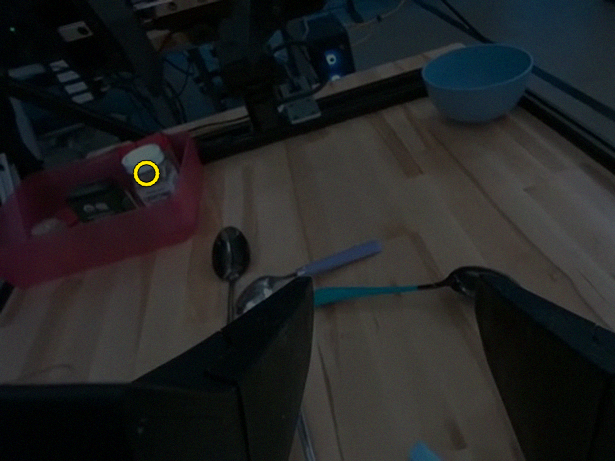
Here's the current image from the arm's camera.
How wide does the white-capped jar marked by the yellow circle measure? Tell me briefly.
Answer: About 0.051 m, judging by the image.
